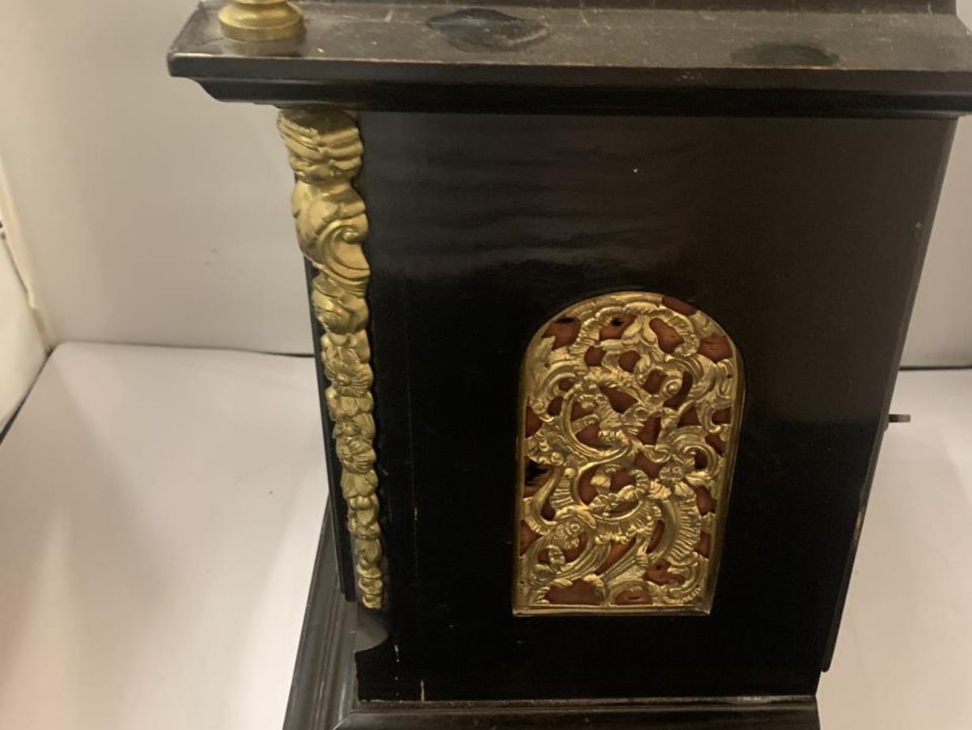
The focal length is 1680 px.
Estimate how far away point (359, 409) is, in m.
0.481
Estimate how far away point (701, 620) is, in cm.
53.8
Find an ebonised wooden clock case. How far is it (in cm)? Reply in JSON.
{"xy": [544, 172], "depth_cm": 43.6}
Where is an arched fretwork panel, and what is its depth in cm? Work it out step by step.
Position in the image: (626, 458)
Edges: (605, 610), (647, 293)
Size in pixels = √((647 - 605)² + (610 - 293)²) = 320 px
Actual size ≈ 9.4 cm
Distance from the camera = focal length · actual size / size in pixels = 1680 · 9.4 / 320 = 49.4 cm
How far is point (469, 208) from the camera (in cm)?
44.2
